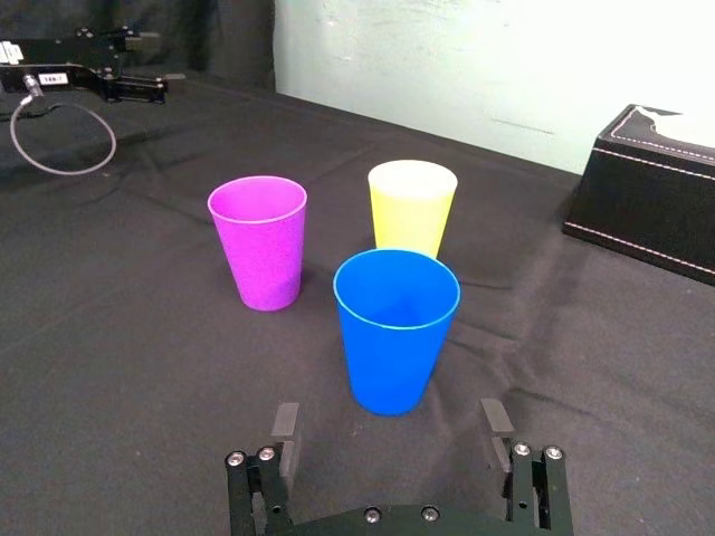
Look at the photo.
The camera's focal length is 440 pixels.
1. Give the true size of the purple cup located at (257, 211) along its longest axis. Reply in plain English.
A ruler laid along the purple cup located at (257, 211) would read about 0.093 m.
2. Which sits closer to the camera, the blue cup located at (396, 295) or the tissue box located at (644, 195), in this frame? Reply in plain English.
The nearer to the camera, of the blue cup located at (396, 295) and the tissue box located at (644, 195), is the blue cup.
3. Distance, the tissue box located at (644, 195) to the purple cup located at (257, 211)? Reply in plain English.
The direct distance between the tissue box located at (644, 195) and the purple cup located at (257, 211) works out to 0.312 m.
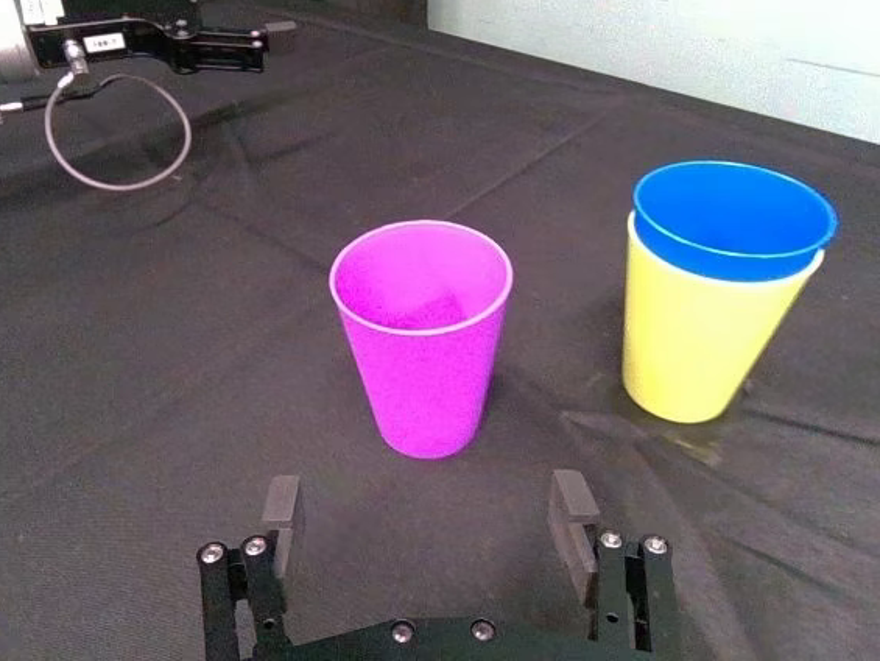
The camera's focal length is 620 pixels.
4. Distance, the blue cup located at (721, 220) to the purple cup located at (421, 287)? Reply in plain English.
The direct distance between the blue cup located at (721, 220) and the purple cup located at (421, 287) works out to 0.123 m.
